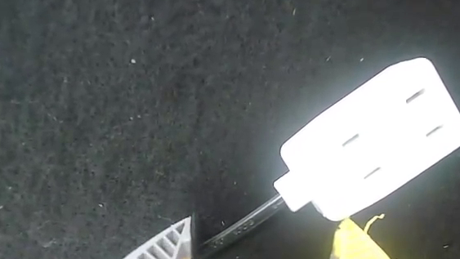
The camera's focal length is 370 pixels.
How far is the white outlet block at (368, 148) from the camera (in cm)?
10.6
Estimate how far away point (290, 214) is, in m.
0.131
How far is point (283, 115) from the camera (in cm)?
12.6
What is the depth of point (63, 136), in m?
0.122
